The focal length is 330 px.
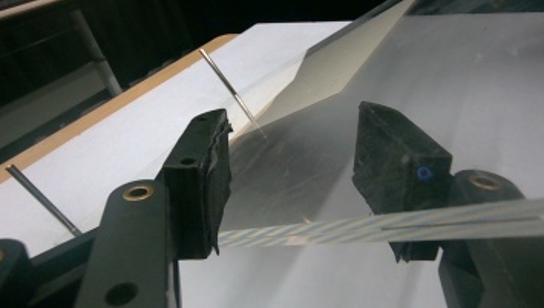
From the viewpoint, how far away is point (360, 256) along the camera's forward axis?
0.649ft

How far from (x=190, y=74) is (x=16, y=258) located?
0.48 metres

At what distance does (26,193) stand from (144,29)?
2.43 meters

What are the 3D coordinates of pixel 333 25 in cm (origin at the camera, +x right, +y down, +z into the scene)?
(10.5, -22.1, 56.6)

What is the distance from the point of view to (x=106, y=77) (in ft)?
5.84

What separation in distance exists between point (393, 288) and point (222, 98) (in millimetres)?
303

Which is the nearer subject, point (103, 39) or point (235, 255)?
point (235, 255)

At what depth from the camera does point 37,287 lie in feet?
0.22

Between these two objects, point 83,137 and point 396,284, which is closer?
point 396,284

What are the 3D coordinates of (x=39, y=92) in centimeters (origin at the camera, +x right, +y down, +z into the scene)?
(-111.6, -29.4, 159.5)

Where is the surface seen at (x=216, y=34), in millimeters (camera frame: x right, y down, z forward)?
(-232, -503, 1398)

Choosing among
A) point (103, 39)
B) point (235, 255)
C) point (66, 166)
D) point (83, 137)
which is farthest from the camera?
point (103, 39)

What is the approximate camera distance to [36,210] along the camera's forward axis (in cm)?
30.2

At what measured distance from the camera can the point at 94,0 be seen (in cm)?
119.0

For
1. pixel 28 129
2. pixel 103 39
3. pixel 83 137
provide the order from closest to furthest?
pixel 83 137 < pixel 28 129 < pixel 103 39

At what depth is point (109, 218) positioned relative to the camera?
72 millimetres

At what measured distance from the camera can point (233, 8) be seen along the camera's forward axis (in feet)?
4.09

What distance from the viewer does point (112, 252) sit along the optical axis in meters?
0.06

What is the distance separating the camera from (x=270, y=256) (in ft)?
0.69

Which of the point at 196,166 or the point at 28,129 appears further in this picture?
the point at 28,129

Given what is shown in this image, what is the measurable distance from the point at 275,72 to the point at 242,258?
289 mm

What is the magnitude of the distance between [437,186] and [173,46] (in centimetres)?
286.3

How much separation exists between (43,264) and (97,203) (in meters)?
0.25
